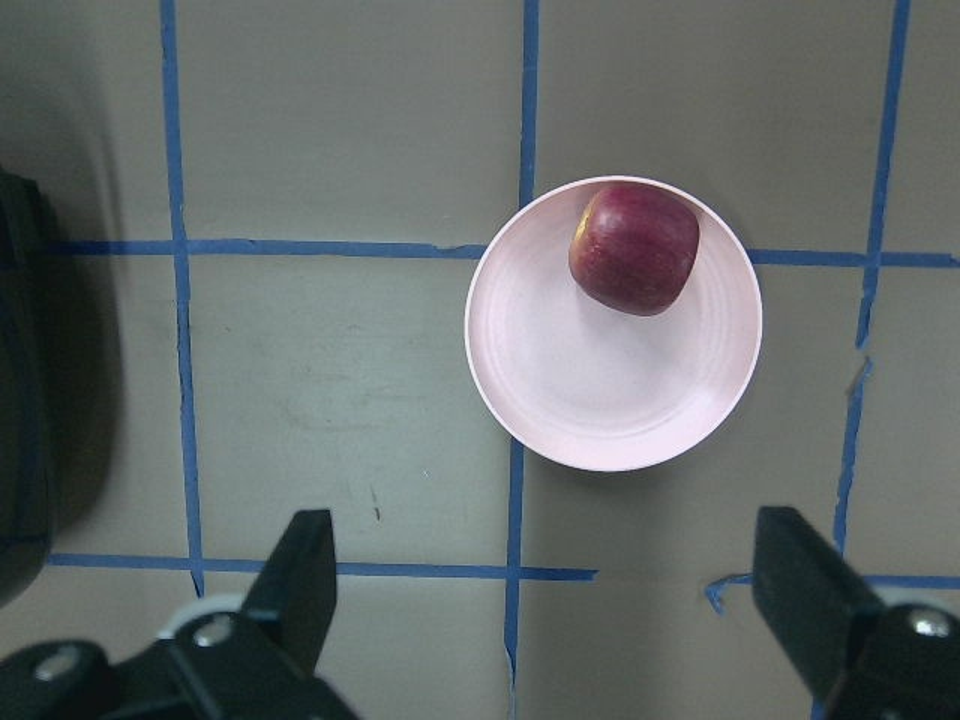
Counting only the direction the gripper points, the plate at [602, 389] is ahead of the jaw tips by 33.2cm.
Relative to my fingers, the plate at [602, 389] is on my right.
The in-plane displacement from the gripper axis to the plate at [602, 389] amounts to 5.8cm to the right and 5.3cm down.
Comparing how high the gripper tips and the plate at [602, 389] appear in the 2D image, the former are lower.
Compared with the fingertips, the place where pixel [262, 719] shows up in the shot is lower.
